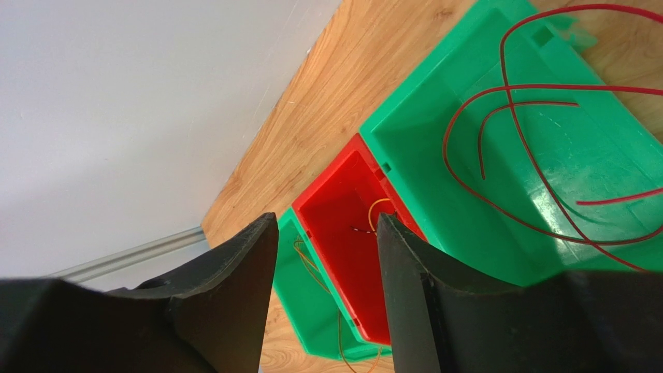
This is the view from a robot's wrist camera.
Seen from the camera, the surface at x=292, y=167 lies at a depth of forty-five centimetres.
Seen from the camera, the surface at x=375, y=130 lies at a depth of twenty-three centimetres.
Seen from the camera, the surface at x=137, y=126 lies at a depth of thirty-five centimetres.
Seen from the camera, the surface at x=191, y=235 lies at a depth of eighty-one centimetres.
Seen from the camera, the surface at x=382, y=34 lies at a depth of thirty centimetres.
